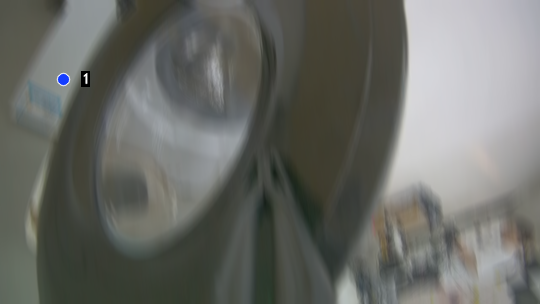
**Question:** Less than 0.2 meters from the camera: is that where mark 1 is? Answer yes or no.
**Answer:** no

